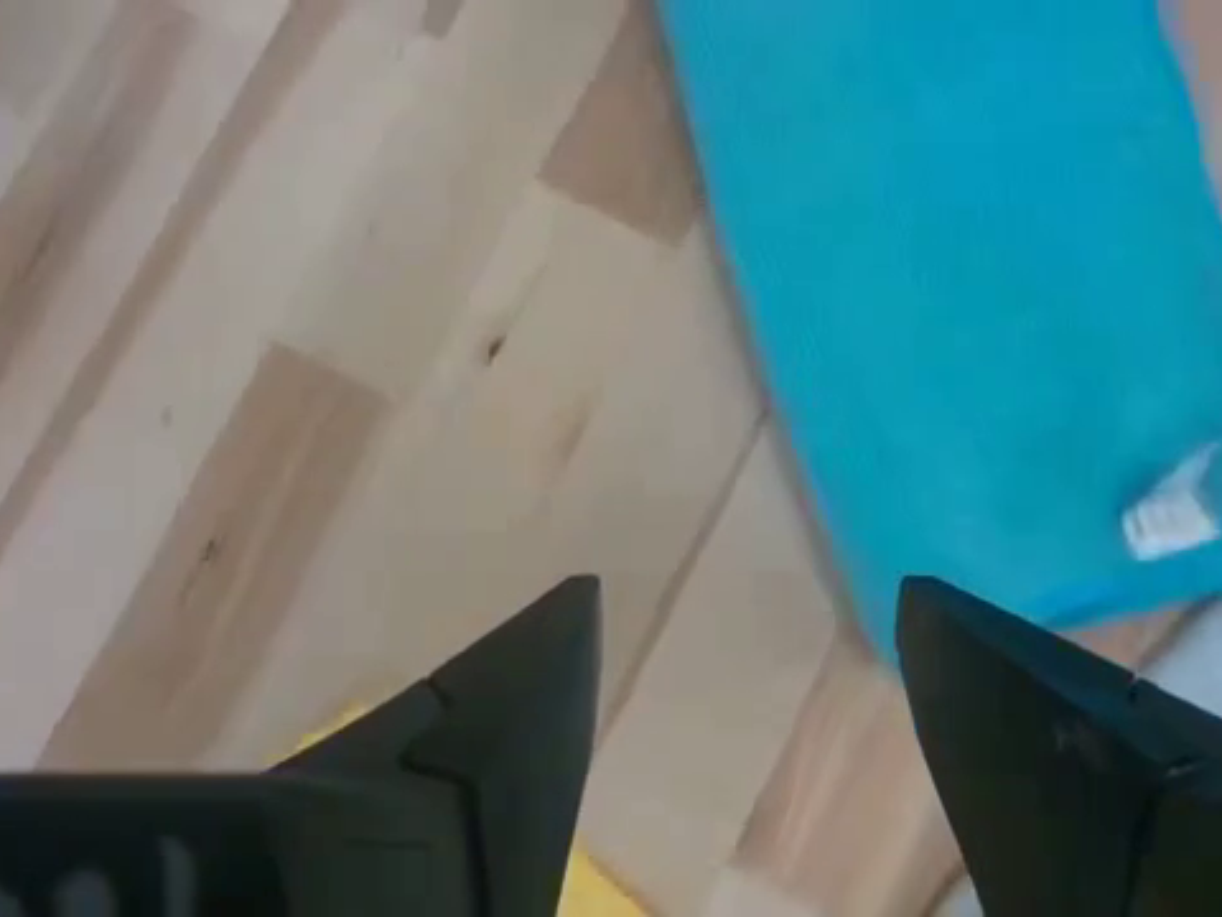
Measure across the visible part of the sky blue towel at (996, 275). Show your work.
Actual size ≈ 14.2 cm
Edges: (763, 365), (1210, 193)
Size in the image = sqrt((1210 - 763)^2 + (365 - 193)^2) = 479 px
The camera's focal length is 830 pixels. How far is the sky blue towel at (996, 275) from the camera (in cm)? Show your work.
Distance from the camera = focal length * actual size / size in the image = 830 * 14.2 / 479 = 24.6 cm
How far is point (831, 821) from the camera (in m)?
0.224
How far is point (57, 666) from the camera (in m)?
0.220
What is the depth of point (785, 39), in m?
0.241
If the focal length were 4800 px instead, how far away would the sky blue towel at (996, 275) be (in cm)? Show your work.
Distance from the camera = focal length * actual size / size in the image = 4800 * 14.2 / 479 = 142.3 cm
